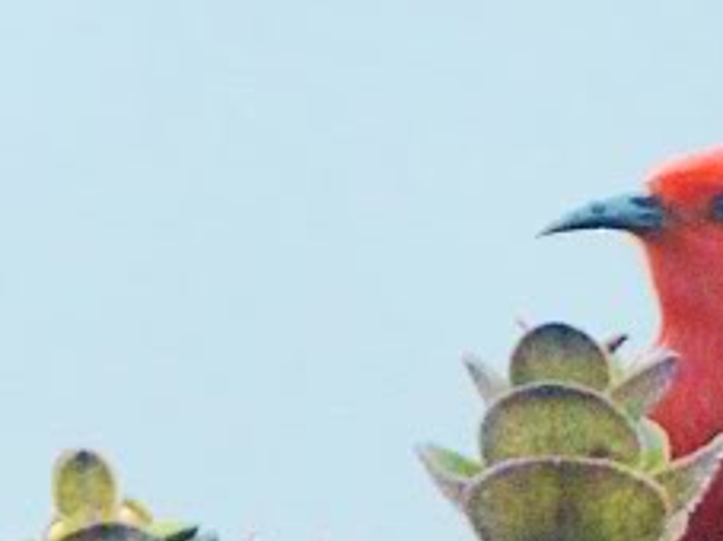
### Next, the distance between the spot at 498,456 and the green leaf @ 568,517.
1.5 cm

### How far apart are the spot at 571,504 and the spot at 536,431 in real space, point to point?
1.2 cm

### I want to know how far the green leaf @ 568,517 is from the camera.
78.4 cm

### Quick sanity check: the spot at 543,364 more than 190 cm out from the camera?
nope

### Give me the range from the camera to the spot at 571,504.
78.3 cm

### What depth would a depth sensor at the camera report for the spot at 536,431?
78.2 cm

